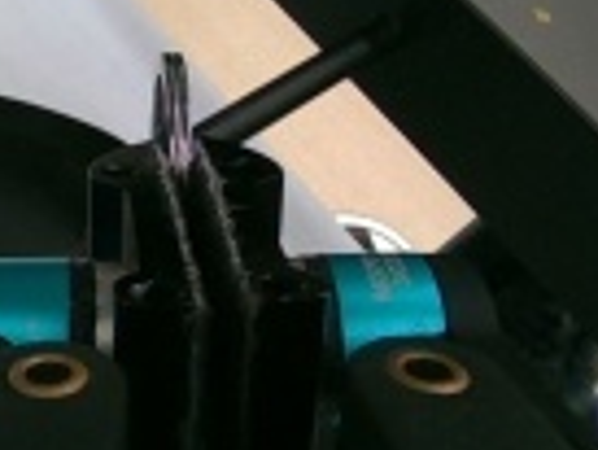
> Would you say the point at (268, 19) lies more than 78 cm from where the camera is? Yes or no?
no
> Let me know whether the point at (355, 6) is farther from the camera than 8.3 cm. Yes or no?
yes
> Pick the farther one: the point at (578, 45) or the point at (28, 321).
point at (578, 45)
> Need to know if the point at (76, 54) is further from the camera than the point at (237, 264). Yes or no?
yes
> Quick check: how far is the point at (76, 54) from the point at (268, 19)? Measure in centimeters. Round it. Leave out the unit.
9
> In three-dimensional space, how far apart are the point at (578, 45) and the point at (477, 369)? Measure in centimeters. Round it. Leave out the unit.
140
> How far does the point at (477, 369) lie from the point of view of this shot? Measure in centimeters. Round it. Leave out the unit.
8
